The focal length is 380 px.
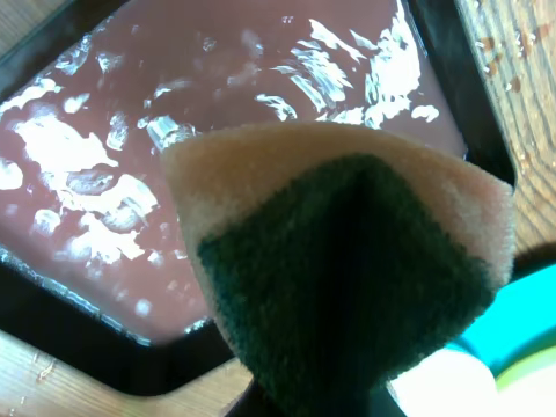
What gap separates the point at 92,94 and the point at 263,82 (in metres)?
0.080

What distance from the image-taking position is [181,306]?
264 millimetres

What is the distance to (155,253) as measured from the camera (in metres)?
0.239

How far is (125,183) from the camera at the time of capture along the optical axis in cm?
21.2

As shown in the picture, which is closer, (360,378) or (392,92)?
(360,378)

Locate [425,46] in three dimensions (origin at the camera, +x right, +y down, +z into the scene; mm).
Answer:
(72, -79, 178)

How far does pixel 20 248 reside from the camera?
229 mm

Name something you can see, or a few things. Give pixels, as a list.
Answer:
- sponge [337, 255]

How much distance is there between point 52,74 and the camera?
17.9cm

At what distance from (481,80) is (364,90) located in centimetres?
5.7

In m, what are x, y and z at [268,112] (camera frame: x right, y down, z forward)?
(-0.005, -0.049, 0.194)

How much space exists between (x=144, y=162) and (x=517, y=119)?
211 millimetres

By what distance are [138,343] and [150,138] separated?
0.156 meters

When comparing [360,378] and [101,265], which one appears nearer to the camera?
[360,378]

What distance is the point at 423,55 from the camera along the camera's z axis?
18.1cm

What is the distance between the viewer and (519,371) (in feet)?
1.034

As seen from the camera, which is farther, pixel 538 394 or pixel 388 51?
pixel 538 394

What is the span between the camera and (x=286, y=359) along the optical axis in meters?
0.063
